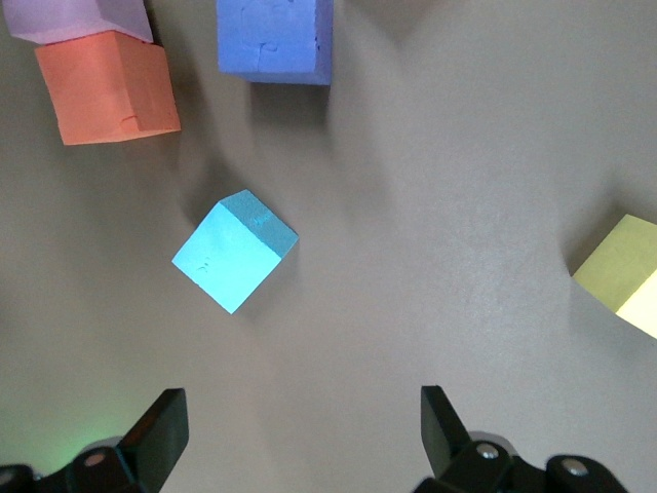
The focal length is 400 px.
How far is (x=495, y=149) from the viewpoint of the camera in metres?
0.288

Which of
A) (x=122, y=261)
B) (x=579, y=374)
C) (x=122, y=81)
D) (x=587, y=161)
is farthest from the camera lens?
(x=122, y=261)

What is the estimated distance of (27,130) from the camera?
337 millimetres

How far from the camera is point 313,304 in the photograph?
34.3 centimetres

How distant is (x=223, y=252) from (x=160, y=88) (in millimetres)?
134

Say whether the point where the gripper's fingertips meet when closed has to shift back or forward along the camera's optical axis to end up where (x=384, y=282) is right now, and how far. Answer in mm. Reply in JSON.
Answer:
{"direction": "forward", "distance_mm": 164}

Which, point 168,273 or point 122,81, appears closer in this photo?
point 122,81

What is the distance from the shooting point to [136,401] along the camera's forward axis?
0.401m

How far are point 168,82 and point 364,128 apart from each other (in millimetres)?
156

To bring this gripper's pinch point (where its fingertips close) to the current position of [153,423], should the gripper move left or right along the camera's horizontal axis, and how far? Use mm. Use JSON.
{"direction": "left", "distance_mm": 44}

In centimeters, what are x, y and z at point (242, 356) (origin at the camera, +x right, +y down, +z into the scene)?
(-8.1, 10.1, 36.7)

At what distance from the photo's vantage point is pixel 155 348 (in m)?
0.379

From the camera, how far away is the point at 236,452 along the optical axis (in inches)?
15.76

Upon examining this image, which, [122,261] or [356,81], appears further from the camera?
[122,261]

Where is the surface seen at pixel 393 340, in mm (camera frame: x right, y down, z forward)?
(54, 79, 341)

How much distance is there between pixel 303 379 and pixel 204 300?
115 mm

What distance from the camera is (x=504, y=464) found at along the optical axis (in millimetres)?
98

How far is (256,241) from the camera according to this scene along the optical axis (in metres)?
0.269

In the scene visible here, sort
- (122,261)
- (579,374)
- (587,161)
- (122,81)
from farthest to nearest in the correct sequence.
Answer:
1. (122,261)
2. (579,374)
3. (587,161)
4. (122,81)

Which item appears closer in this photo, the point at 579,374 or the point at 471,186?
the point at 471,186

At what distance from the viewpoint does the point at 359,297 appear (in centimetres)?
33.4

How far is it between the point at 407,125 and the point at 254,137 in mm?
117

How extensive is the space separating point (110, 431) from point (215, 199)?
0.941 ft

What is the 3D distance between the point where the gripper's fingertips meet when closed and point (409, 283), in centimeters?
18.0

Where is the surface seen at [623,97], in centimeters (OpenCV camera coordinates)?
(19.9, -10.3, 26.7)

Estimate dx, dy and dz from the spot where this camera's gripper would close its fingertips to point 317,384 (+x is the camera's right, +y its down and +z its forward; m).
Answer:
(-0.001, 0.065, 0.200)

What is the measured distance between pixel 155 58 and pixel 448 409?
0.301m
